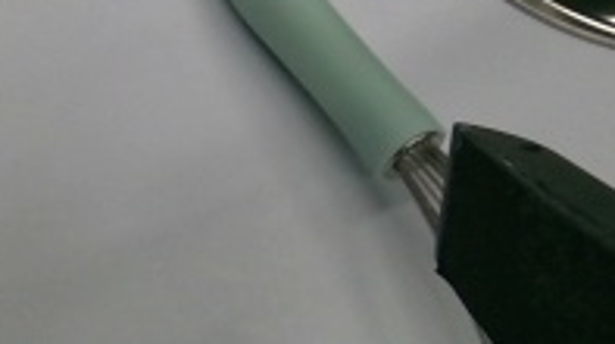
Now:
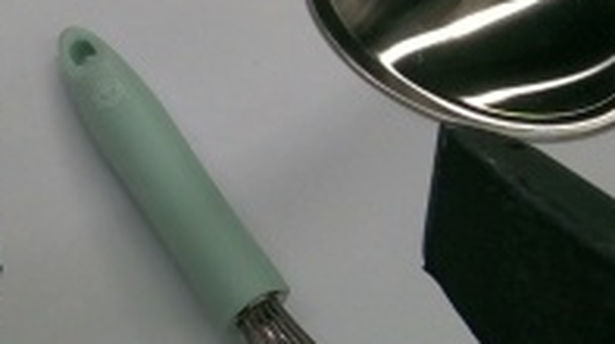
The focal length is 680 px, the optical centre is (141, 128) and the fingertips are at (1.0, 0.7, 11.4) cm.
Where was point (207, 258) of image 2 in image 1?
[359, 104]
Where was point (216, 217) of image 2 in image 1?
[368, 69]
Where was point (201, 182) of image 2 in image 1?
[347, 38]
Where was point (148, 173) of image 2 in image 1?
[297, 30]
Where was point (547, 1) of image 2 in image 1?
out of view
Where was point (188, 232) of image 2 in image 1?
[338, 82]
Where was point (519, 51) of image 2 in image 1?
out of view
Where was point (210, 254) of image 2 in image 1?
[362, 101]
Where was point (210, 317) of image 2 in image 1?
[359, 161]
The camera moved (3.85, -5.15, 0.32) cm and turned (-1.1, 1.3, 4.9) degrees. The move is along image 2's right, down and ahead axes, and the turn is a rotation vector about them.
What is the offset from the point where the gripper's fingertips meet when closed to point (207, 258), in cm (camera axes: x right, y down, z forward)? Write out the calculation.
In image 1: (359, 104)
Lens distortion: small
Without the rotation = (359, 104) rotated by (1.1, -1.3, -4.9) degrees = (339, 73)
Parallax in y = 73 - 258 = -185 px
Pixels from centre = 73 - 128 = -55 px
Depth = (focal length * move down - pixels from centre * move ahead) / parallax = (680 * (-5.15) - (-55) * 0.32) / (-185) = (-3502 - (-17.6)) / (-185) = -3484.4 / (-185) = 18.8 cm
Right of the camera = (x - centre x) * depth / focal length = (207 - 141) * 18.8 / 680 = 1.8 cm
Down from the camera = (y - centre y) * depth / focal length = (258 - 128) * 18.8 / 680 = 3.6 cm
From the fingertips = (right, down, depth) - fingertips = (1.8, 3.6, 18.8) - (1.0, 0.7, 11.4) = (0.8, 2.9, 7.4) cm
Is that point where the fingertips would close? no
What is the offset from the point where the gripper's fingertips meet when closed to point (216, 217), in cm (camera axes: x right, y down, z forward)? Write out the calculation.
In image 1: (368, 69)
Lens distortion: small
Without the rotation = (368, 69) rotated by (1.1, -1.3, -4.9) degrees = (345, 38)
Parallax in y = 38 - 217 = -179 px
Pixels from centre = 38 - 128 = -90 px
Depth = (focal length * move down - pixels from centre * move ahead) / parallax = (680 * (-5.15) - (-90) * 0.32) / (-179) = (-3502 - (-28.8)) / (-179) = -3473.2 / (-179) = 19.4 cm
Right of the camera = (x - centre x) * depth / focal length = (216 - 141) * 19.4 / 680 = 2.1 cm
Down from the camera = (y - centre y) * depth / focal length = (217 - 128) * 19.4 / 680 = 2.5 cm
From the fingertips = (right, down, depth) - fingertips = (2.1, 2.5, 19.4) - (1.0, 0.7, 11.4) = (1.1, 1.8, 8.0) cm
Is that point where the fingertips would close? no
